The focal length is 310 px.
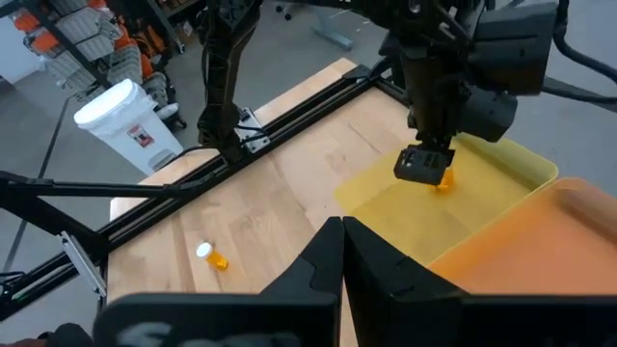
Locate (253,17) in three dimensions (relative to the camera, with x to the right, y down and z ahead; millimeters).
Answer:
(-74, -205, 402)

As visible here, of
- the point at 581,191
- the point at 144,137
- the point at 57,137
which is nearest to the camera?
the point at 581,191

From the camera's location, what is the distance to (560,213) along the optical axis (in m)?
0.409

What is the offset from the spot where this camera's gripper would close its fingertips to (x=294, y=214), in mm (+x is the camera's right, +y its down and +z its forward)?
(-39, 54, 469)

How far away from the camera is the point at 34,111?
4394 mm

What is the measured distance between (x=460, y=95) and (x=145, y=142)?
2335mm

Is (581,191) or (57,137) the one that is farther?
(57,137)

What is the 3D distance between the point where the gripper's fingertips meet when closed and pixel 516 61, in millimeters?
258

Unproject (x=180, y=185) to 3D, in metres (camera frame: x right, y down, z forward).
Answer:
(-0.286, 0.023, 0.688)

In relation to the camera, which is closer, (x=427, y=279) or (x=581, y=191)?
(x=427, y=279)

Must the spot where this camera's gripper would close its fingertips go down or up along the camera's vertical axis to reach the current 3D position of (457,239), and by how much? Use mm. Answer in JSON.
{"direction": "down", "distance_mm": 73}

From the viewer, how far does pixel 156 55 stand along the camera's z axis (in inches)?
151.42

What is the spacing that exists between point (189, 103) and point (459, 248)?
303.7 cm

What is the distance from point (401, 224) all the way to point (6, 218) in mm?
3703

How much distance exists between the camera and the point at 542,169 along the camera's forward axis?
41.0 cm

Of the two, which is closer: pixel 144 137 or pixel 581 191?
pixel 581 191

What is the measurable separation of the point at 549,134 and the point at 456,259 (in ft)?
4.693

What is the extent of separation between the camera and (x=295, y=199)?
60.1 cm

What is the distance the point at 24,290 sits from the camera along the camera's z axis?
68.3 centimetres

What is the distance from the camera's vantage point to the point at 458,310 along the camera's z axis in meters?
0.036

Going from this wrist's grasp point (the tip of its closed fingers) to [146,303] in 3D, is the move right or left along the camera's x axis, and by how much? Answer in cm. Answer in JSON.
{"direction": "left", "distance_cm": 2.9}

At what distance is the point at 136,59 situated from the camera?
105.11 inches

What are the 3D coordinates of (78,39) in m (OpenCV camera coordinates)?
(-1.579, -0.931, 2.101)

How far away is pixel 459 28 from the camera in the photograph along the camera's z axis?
10.39 inches

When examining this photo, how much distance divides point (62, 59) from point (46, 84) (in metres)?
3.939

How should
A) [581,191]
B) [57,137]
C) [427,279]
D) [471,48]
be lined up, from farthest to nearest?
[57,137]
[581,191]
[471,48]
[427,279]

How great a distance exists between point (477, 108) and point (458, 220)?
18.6 cm
